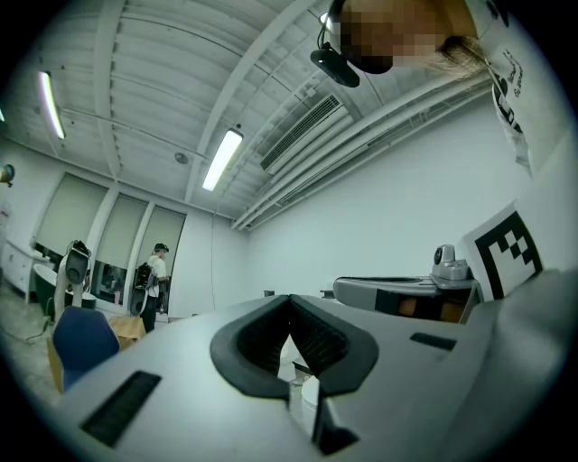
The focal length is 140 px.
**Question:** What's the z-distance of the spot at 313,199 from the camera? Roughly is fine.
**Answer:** About 2.2 m

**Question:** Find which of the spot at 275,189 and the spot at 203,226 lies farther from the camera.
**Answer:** The spot at 203,226

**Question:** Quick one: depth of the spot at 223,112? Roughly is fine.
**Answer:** About 1.3 m

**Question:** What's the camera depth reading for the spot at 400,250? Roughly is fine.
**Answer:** About 1.1 m

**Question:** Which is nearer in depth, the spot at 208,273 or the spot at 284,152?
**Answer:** The spot at 284,152

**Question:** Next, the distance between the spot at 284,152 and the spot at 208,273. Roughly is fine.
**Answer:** About 2.8 m

